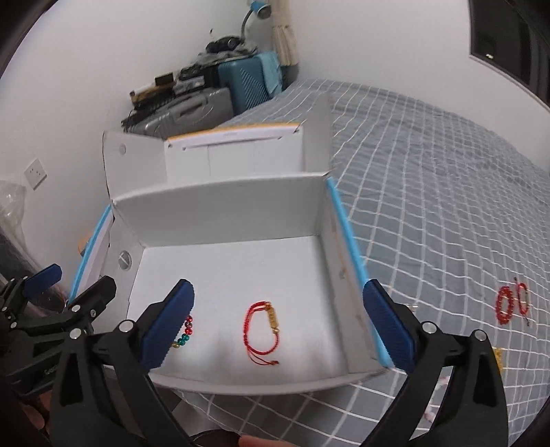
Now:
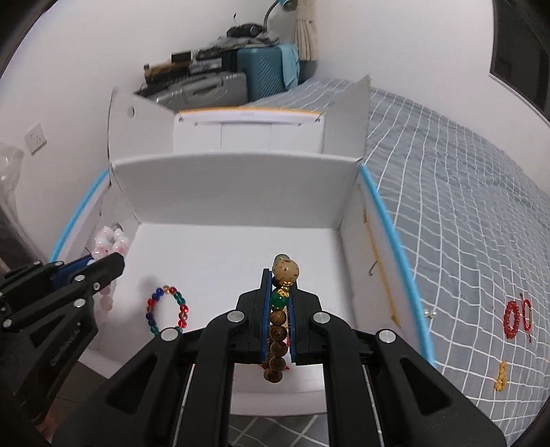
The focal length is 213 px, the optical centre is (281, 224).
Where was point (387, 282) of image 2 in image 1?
[351, 285]
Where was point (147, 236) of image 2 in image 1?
[152, 259]
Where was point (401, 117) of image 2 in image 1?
[385, 111]
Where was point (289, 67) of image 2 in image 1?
[271, 75]
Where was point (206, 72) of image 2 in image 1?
[190, 91]
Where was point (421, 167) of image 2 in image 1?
[406, 161]
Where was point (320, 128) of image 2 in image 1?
[300, 138]
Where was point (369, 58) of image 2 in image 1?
[348, 55]
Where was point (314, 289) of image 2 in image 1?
[298, 292]
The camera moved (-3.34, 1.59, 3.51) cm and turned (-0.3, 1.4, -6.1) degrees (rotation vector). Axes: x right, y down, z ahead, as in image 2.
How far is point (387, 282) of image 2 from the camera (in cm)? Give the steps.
Same point in image 1: (351, 285)
Lens distortion: too large to triangulate
Depth ~ 16.1 cm
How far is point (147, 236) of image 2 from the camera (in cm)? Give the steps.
Same point in image 1: (152, 259)
Lens distortion: too large to triangulate
Depth ~ 28.6 cm
